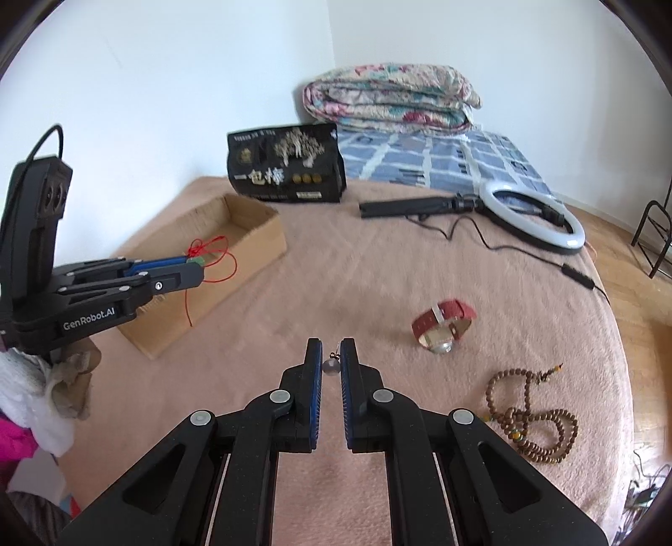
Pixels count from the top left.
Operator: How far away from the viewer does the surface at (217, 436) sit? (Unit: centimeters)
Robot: 6.3cm
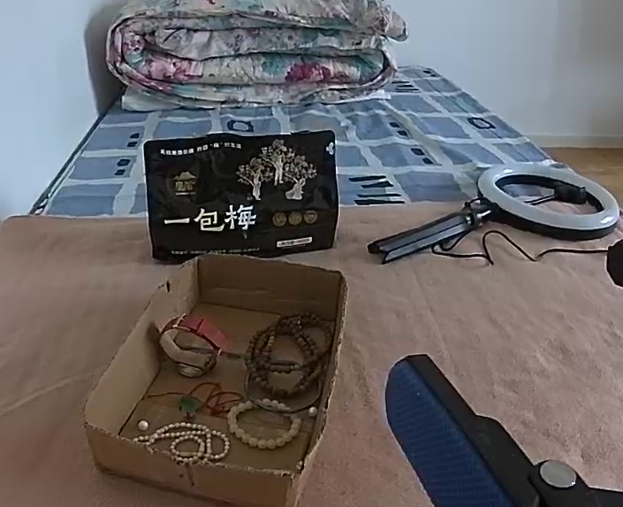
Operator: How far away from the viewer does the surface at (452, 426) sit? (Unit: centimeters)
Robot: 10.0cm
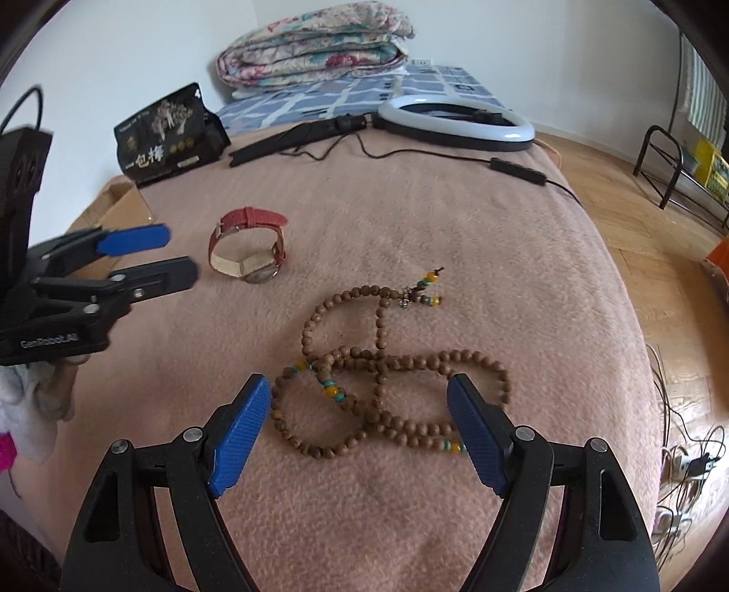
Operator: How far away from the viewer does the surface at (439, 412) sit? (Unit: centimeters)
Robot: 13.2cm
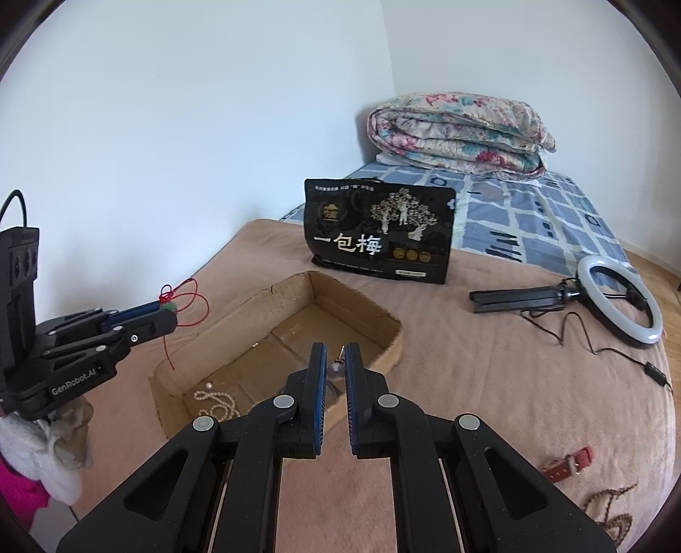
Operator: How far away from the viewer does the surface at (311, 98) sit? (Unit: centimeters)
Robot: 66.5cm
